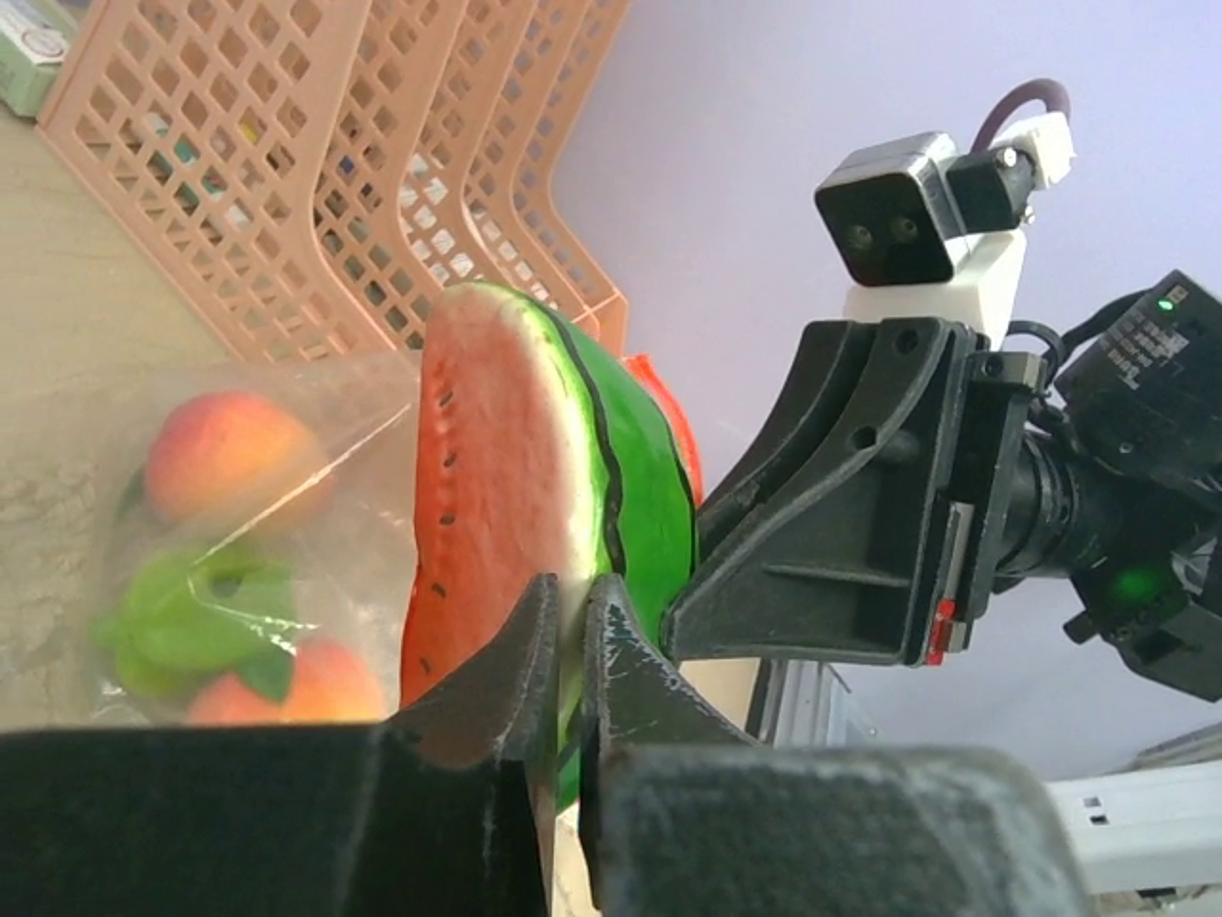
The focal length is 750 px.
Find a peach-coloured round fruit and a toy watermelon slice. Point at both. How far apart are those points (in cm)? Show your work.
Peach-coloured round fruit: at (231, 459), depth ≈ 30.6 cm
Toy watermelon slice: at (548, 463), depth ≈ 14.7 cm
Offset in the image plane ≈ 14.7 cm
Depth offset = 30.6 - 14.7 = 15.9 cm
Distance = √(offset in the image plane² + depth offset²) = √(14.7² + 15.9²) = 21.7 cm
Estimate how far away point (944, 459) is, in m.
0.211
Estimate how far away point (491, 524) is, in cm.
15.5
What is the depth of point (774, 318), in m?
0.663
